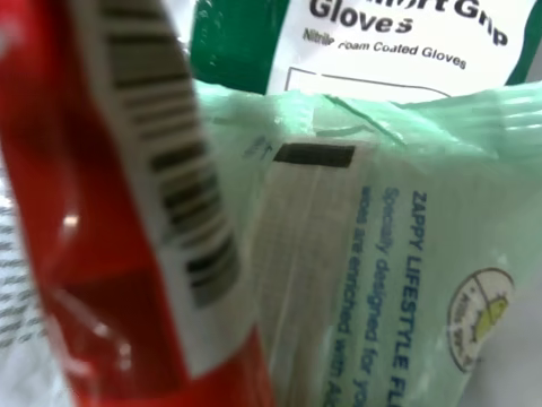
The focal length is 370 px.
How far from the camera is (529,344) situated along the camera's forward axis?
0.347ft

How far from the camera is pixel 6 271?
0.230ft

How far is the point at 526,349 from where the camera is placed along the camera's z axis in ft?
0.347

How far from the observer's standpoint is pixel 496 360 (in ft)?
0.346

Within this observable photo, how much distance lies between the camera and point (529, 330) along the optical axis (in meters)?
0.106

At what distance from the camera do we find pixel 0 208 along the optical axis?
0.067 meters

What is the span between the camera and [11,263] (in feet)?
0.230
